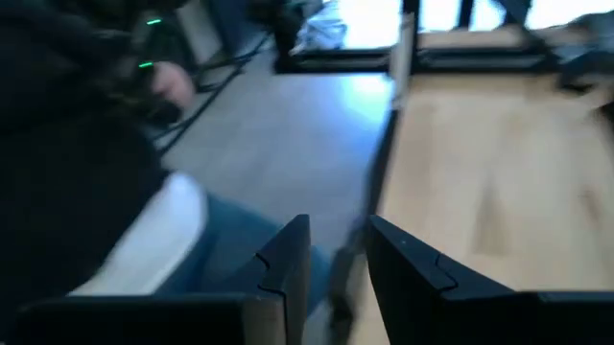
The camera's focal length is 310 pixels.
Q: Please verify whether the lens is less than 2.6 m from the point at (329, 121). (yes/no)
A: yes
Q: Under 1 m from the camera, the point at (210, 64)? (yes/no)
A: no
Q: Distance of the point at (46, 282) from the lens? Tell me briefly.
A: 0.37 m or so.
Q: what is distance of the point at (297, 230) to the camera
Tell me briefly.
A: Around 0.09 m.
Q: From the camera, how far is the point at (228, 63)? Tell me briefly.
A: Roughly 2.70 m from the viewpoint.
Q: distance the point at (228, 63) and the point at (228, 225)
Tell me briefly.
A: Roughly 2.42 m.
Q: Tell me the distance from the camera to the point at (228, 225). Tell me briefly.
A: The depth is 0.59 m.
Q: camera to the point at (344, 134) distance pls
Tell me briefly.
A: It's 1.76 m away.
